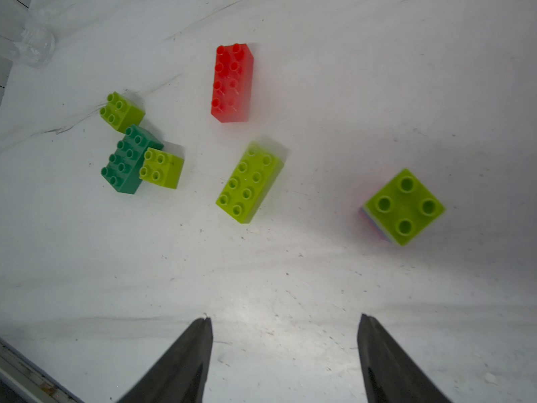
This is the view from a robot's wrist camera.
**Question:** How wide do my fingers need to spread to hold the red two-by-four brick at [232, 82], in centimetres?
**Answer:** 3.5

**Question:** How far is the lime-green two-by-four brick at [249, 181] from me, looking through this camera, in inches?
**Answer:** 7.9

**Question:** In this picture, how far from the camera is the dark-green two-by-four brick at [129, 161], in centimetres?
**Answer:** 23.8

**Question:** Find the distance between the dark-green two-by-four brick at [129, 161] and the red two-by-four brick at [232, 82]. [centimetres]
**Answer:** 13.4

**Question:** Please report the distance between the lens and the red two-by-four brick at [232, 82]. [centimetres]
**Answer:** 21.3

